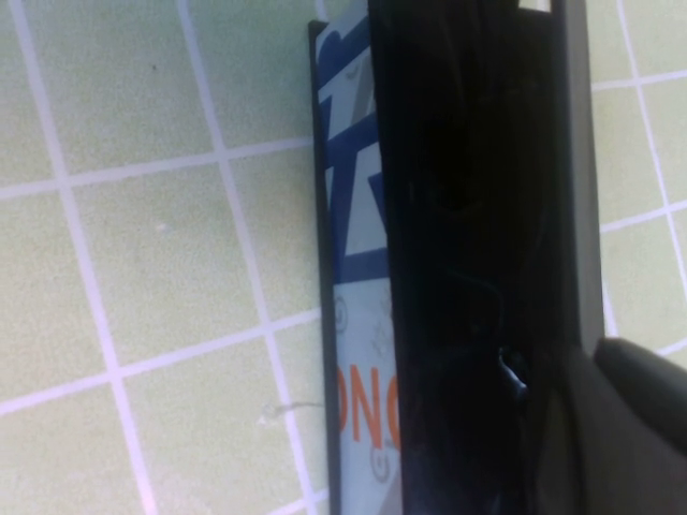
In three-dimensional space, how far apart are the surface at (198, 427) and the surface at (280, 140) (inches)? Roughly is fine.
Answer:
I'd say 3 inches.
In three-dimensional space, how far apart are the surface at (157, 480) and the surface at (369, 269) (inches)? Roughly is fine.
Answer:
I'd say 3 inches.
In three-dimensional space, how far apart are the surface at (43, 248) and the surface at (618, 117) (inches)? Roughly is fine.
Answer:
I'd say 8 inches.
Which of the surface at (618, 117) and the surface at (280, 140) is at the front, depth-wise?
Answer:
It looks like the surface at (280, 140) is nearer.
The surface at (369, 269) — depth (inches)? Roughly is fine.
Answer:
Roughly 6 inches from the viewpoint.
